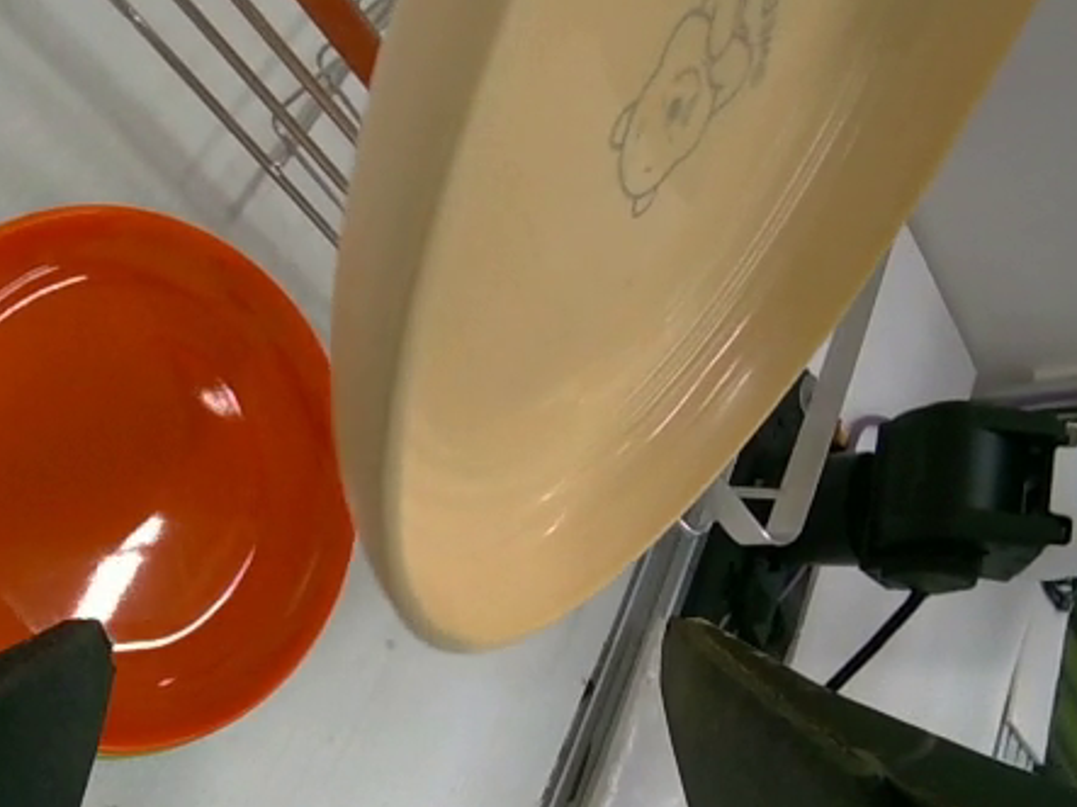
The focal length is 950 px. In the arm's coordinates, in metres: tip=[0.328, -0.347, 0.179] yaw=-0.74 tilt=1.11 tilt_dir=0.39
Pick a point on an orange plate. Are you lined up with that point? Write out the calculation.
Orange plate: pixel (93, 463)
Going straight down, the gripper lands at: (23, 620)
Gap right in the picture ≈ 0.015 m
Gap up in the picture ≈ 0.046 m
Picture right, in the arm's axes = (cos(yaw), sin(yaw)) = (cos(-0.74), sin(-0.74)) = (0.738, -0.674)
Picture up, in the arm's axes = (-sin(yaw), cos(yaw)) = (0.674, 0.738)
Move = gap right × picture right + gap up × picture up = 0.015 × (0.738, -0.674) + 0.046 × (0.674, 0.738) = (0.042, 0.024) m
Target = tip + move = (0.328, -0.347) + (0.042, 0.024) = (0.370, -0.323) m
Distance to move = √(0.042² + 0.024²) = 0.048 m
Lined up (within 0.02 m)? 0.048 ≥ 0.02, so no
